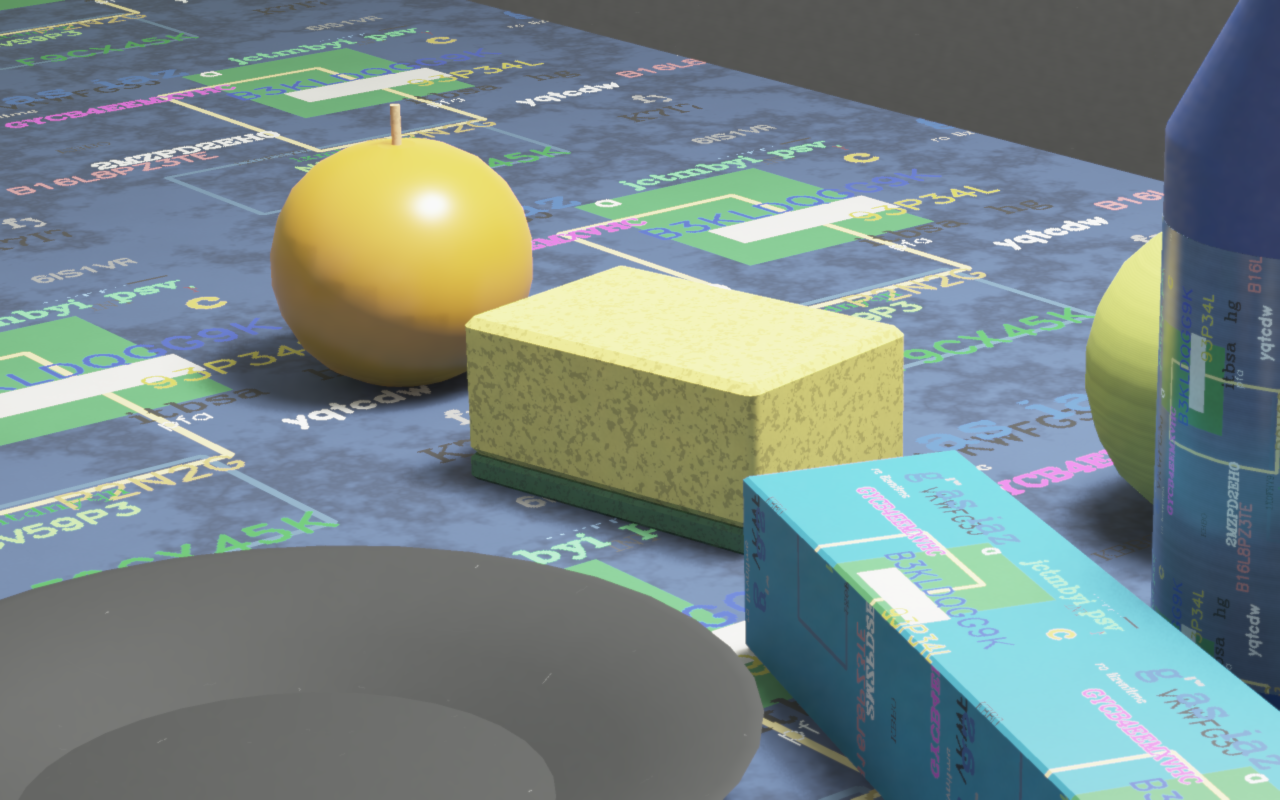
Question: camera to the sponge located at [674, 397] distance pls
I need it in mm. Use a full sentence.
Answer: The image puts the sponge located at [674, 397] at a depth of 709 mm.

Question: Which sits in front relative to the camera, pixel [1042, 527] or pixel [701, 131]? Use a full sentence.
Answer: In the depth comparison of pixel [1042, 527] and pixel [701, 131], the closer one is pixel [1042, 527].

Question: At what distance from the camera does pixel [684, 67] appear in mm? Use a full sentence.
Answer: The range from the camera to pixel [684, 67] is 1168 mm.

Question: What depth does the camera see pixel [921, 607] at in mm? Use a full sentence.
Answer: In this image, the depth of pixel [921, 607] is roughly 581 mm.

